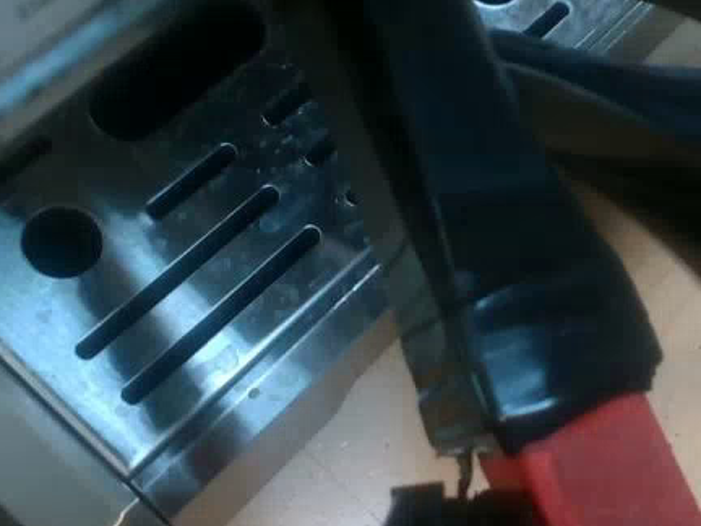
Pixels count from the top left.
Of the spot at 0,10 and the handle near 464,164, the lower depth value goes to the spot at 0,10.
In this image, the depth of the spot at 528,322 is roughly 10.8 centimeters.
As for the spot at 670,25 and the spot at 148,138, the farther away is the spot at 670,25.
